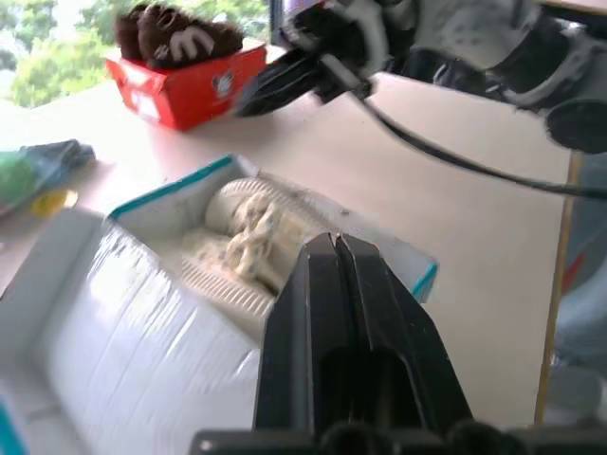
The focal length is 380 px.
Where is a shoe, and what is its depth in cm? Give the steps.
Position in the image: (175, 40)
Endpoints: (138, 36), (243, 36)
Size in the image = 243 - 138 = 105 px
Actual size: about 15.0 cm
Distance from the camera = focal length * actual size / size in the image = 380 * 15.0 / 105 = 54.3 cm
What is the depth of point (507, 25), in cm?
26.1
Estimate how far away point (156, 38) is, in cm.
49.7
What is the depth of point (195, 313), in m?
0.22
